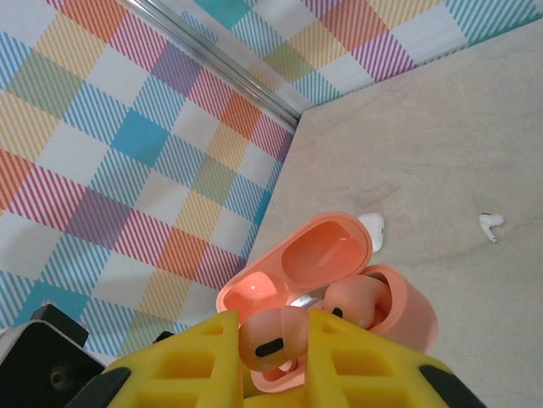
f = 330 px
> I need to know if the surface at column 151, row 172 is closer than 40 cm to the camera.
no
> I want to know how far the surface at column 191, row 349 is from the camera.
7.0 cm
> How much extra depth does the surface at column 125, row 304 have over the surface at column 389, row 171?
10.5 cm
> Which one's nearer, the surface at column 30, row 250 or the surface at column 280, row 384?
the surface at column 280, row 384
> Distance of the surface at column 466, row 161 from the lens?
42.5 cm
